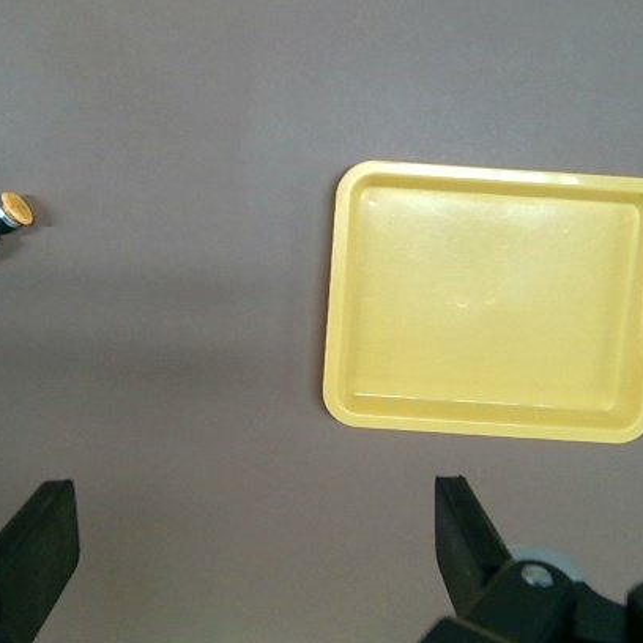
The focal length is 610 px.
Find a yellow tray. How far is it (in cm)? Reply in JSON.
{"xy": [498, 303], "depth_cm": 62.3}
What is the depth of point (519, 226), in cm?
61.4
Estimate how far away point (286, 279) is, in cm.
62.4
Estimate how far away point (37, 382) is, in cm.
64.2
